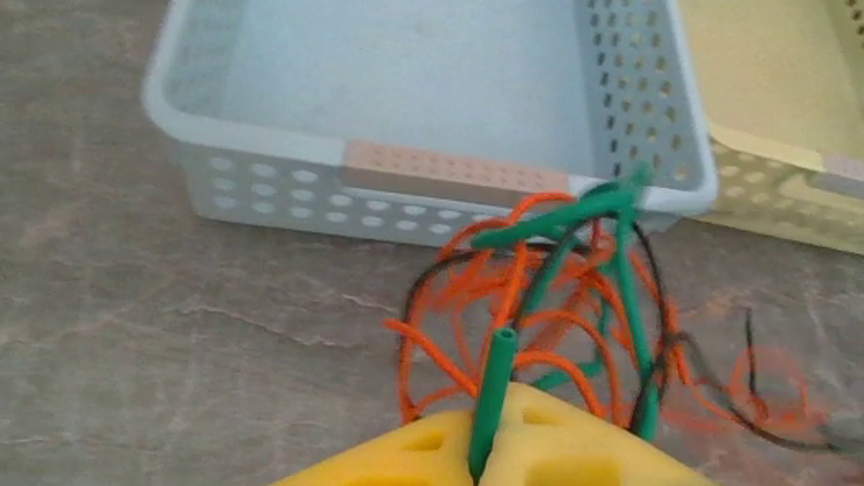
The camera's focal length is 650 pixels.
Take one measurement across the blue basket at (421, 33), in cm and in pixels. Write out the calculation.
True span ≈ 21.5 cm
Edges: (169, 17), (676, 17)
Span in the image = 676 - 169 = 507 px
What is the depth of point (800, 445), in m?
0.30
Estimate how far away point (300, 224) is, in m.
0.27
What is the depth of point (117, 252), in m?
0.26
